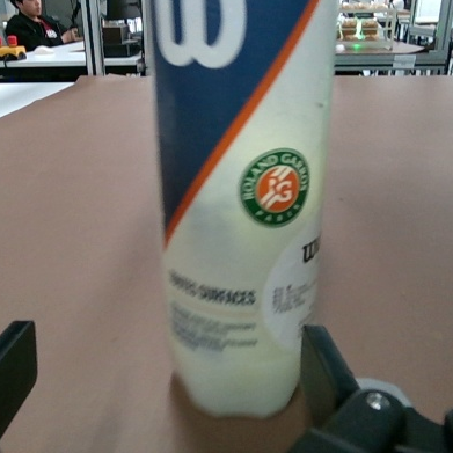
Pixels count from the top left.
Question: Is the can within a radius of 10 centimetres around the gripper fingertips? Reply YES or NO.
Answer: YES

